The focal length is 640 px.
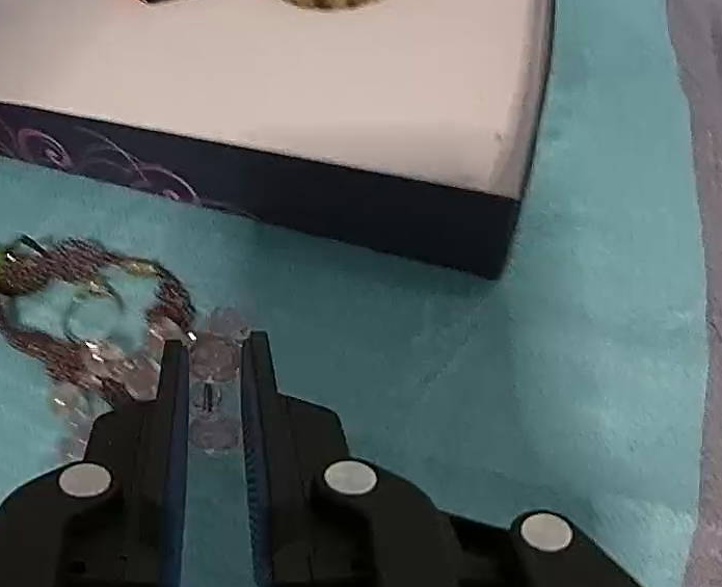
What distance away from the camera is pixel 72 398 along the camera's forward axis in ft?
0.511

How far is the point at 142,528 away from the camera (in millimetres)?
72

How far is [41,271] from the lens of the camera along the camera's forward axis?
0.177 metres

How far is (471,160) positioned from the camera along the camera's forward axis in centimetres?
20.3

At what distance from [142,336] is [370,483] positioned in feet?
0.352

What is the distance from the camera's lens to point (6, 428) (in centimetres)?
14.9

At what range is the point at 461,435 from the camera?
15.1 centimetres

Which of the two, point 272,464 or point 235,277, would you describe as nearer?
point 272,464

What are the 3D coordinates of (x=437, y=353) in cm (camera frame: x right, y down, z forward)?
(2.0, 1.6, 16.4)

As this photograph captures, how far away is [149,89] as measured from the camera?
0.230 metres

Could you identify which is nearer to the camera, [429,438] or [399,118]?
[429,438]

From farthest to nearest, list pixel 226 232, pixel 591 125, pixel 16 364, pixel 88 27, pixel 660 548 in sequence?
pixel 88 27 → pixel 591 125 → pixel 226 232 → pixel 16 364 → pixel 660 548

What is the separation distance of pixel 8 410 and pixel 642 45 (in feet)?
0.890

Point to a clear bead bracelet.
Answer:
(211,418)

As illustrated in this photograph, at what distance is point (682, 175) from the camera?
19.7 cm

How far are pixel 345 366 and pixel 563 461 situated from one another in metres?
0.061

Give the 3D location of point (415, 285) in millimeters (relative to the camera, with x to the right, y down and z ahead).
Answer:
(15, -2, 176)

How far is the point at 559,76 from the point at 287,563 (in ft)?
0.695
